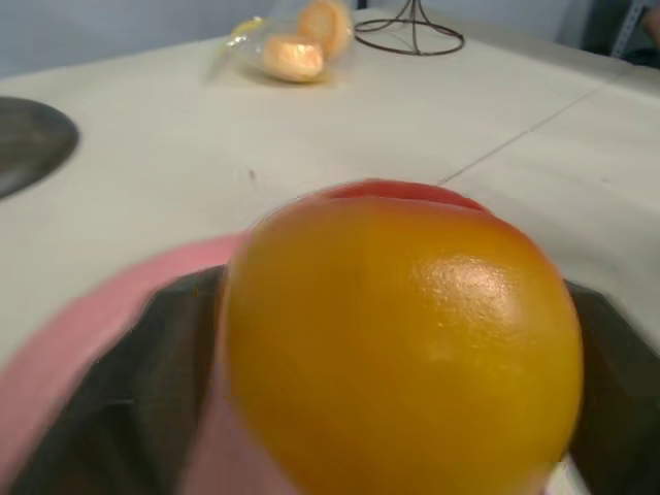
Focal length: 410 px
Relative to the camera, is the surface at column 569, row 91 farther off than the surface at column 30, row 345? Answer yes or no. yes
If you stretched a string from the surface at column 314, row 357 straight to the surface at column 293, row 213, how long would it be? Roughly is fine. 3 centimetres
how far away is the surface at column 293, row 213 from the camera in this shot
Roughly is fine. 8 centimetres
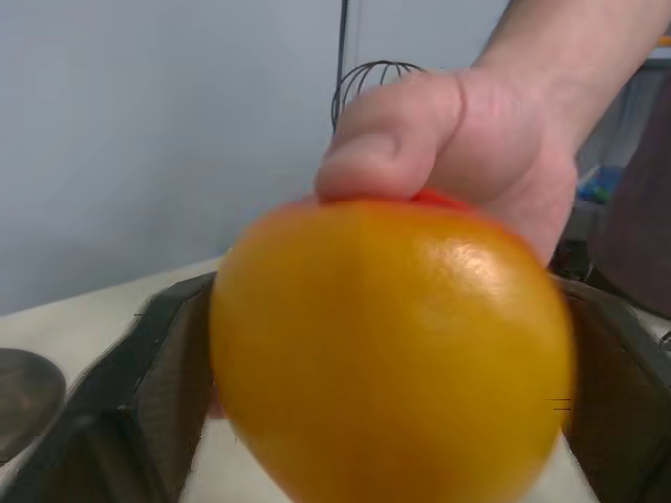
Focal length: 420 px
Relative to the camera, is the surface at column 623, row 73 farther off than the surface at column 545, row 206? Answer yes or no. yes
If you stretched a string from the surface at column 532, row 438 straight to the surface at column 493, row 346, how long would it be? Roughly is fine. 2 centimetres
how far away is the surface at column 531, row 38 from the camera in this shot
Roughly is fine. 20 centimetres
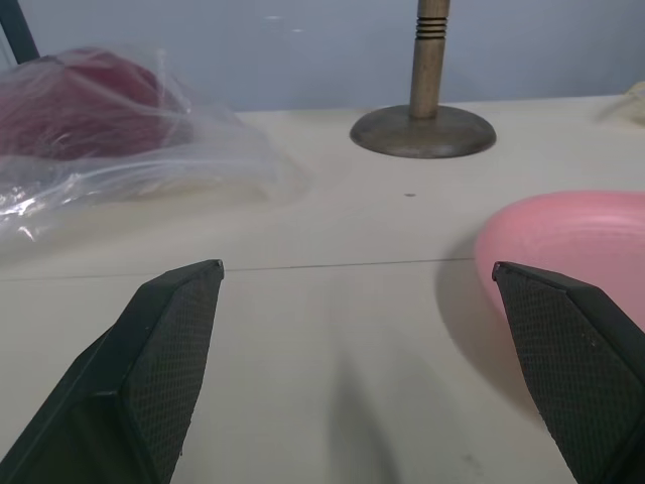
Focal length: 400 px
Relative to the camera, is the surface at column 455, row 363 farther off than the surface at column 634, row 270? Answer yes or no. no
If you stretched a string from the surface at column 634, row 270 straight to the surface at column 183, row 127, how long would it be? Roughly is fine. 37 centimetres
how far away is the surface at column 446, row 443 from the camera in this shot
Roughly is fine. 15 centimetres
